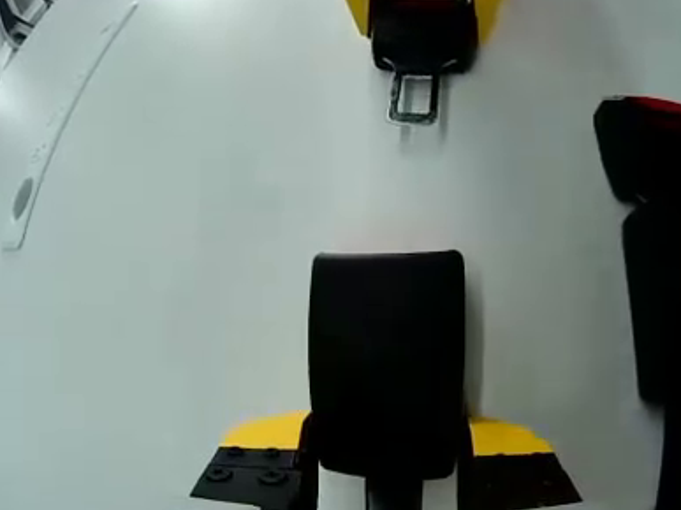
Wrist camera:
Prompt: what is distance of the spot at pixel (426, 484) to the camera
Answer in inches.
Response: 5 in

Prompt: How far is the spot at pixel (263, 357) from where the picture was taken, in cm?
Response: 15 cm

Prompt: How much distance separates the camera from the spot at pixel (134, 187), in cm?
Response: 19 cm

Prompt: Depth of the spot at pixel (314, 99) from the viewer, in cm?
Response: 18 cm

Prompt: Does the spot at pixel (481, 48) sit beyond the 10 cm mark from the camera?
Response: Yes

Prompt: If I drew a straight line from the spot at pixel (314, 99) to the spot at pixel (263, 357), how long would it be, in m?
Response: 0.13 m

